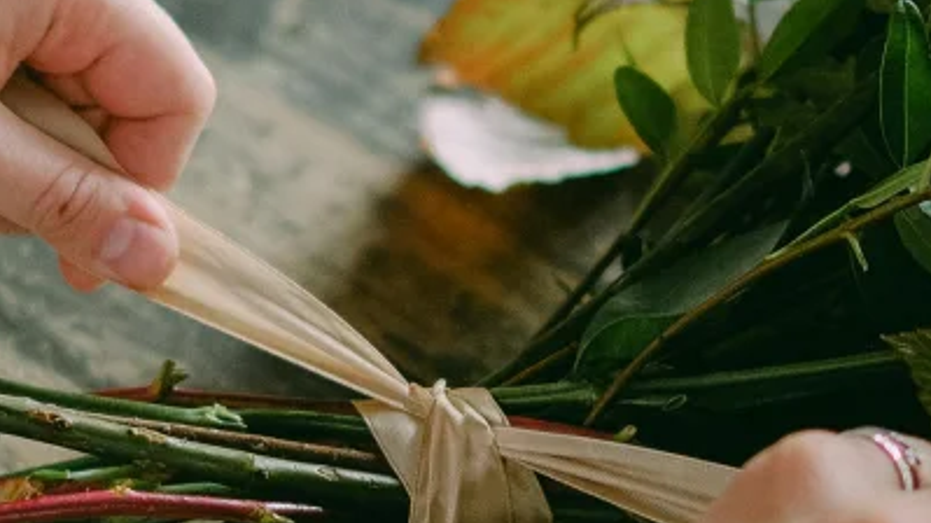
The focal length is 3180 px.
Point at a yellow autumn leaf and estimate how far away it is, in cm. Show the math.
Pixel: (570, 33)
Edge pixels: (425, 38), (682, 31)
Size in the image = √((682 - 425)² + (38 - 31)²) = 257 px
Physical size ≈ 6.8 cm
Distance from the camera = focal length × physical size / size in the image = 3180 × 6.8 / 257 = 84.1 cm
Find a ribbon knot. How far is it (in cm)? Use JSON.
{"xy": [458, 479], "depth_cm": 69.7}
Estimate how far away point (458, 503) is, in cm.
70.0
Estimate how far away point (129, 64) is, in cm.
73.6
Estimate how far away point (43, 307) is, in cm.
78.8
